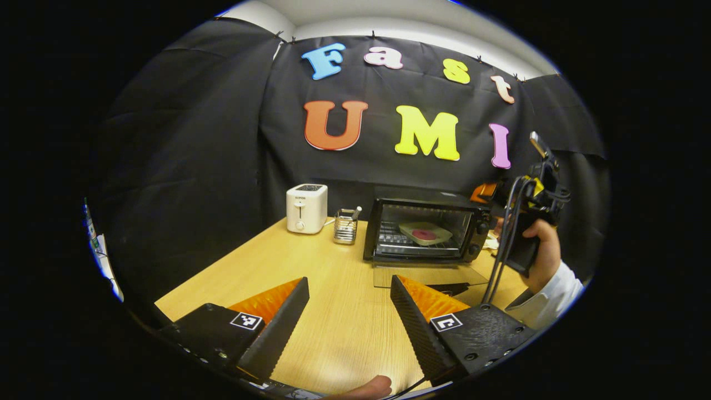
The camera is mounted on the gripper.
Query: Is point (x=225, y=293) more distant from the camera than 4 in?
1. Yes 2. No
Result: 1. Yes
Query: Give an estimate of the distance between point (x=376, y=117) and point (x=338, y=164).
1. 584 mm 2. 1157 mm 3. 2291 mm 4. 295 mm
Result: 4. 295 mm
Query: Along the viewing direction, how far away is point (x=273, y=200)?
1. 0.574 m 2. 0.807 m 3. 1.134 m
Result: 2. 0.807 m
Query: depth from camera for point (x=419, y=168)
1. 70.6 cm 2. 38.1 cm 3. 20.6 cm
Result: 1. 70.6 cm
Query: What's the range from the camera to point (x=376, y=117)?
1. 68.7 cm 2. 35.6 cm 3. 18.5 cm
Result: 1. 68.7 cm
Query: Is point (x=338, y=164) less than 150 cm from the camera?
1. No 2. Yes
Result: 2. Yes
